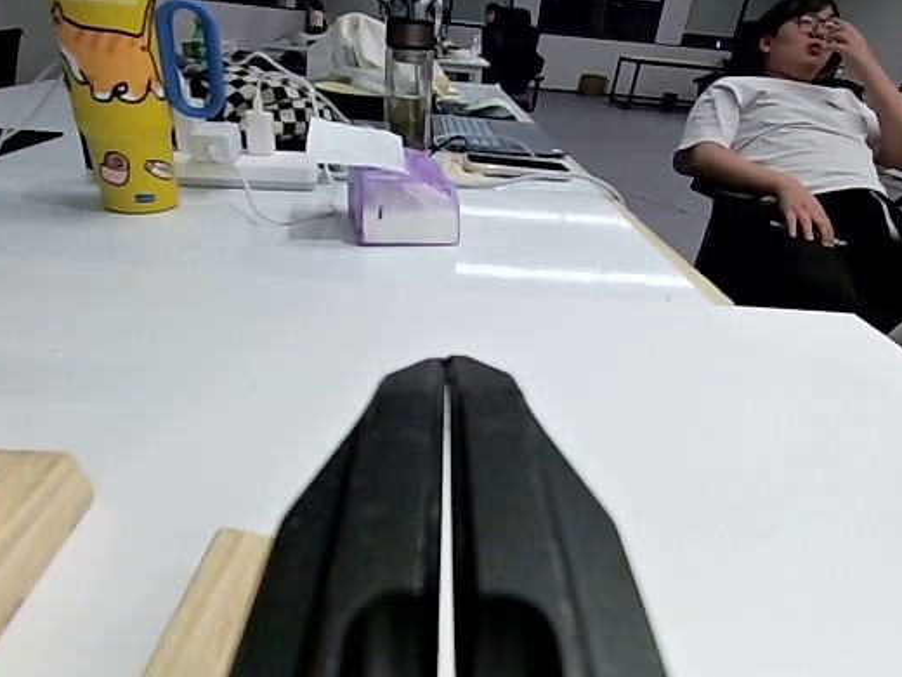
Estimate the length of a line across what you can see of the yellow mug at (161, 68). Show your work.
Real size: about 12.9 cm
Edge pixels: (70, 90), (220, 54)
Size in the image = sqrt((220 - 70)^2 + (90 - 54)^2) = 154 px
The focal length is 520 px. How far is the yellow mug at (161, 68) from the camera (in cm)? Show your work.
Depth = focal length * real size / size in the image = 520 * 12.9 / 154 = 43.6 cm
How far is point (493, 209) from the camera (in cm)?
61.8
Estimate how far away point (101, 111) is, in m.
0.46
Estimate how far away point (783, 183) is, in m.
1.13
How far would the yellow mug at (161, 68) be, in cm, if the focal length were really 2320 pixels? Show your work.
Depth = focal length * real size / size in the image = 2320 * 12.9 / 154 = 194.3 cm
